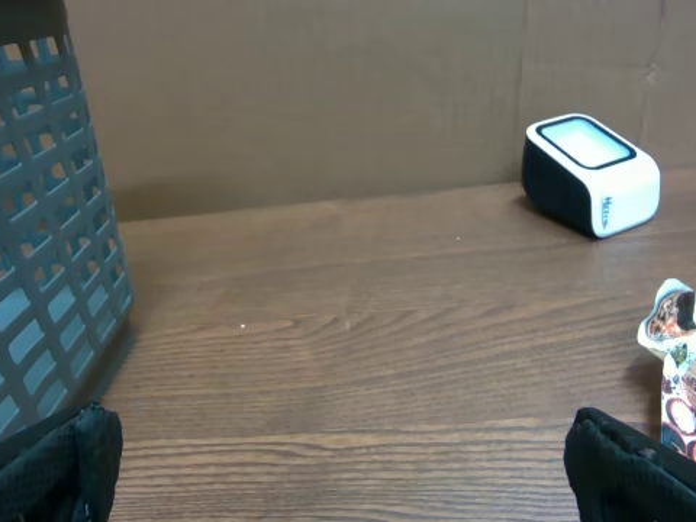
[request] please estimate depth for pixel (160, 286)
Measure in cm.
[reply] Pixel (160, 286) sits about 48.5 cm away.
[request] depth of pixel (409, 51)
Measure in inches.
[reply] Estimated at 21.4 in.
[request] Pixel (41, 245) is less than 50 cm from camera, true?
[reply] yes
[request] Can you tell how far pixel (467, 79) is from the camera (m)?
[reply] Roughly 0.554 m from the viewpoint.
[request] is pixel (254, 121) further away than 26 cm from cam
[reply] yes
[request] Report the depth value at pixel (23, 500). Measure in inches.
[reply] It's roughly 2.8 in from the lens.
